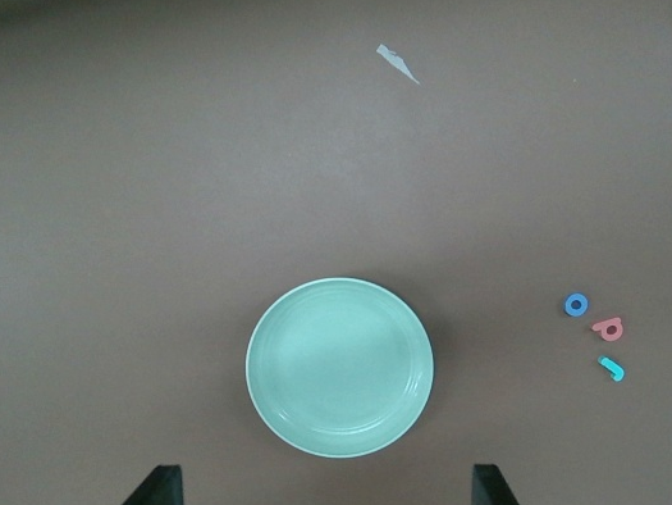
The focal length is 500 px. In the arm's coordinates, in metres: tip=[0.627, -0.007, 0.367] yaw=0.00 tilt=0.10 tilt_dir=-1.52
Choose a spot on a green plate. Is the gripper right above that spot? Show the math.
Green plate: at (339, 354)
Where the gripper would land: (348, 284)
Offset right in the picture ≈ -0.011 m
Offset up in the picture ≈ -0.079 m
Picture right, in the arm's axes = (cos(yaw), sin(yaw)) = (cos(0.00), sin(0.00)) = (1.000, 0.000)
Picture up, in the arm's axes = (-sin(yaw), cos(yaw)) = (0.000, 1.000)
Move = offset right × picture right + offset up × picture up = -0.011 × (1.000, 0.000) + (-0.079) × (0.000, 1.000) = (-0.011, -0.079) m
Goal = tip + move = (0.627, -0.007) + (-0.011, -0.079) = (0.616, -0.086) m
Distance to move = √((-0.011)² + (-0.079)²) = 0.080 m
Lined up (within 0.02 m)? 0.080 ≥ 0.02, so no
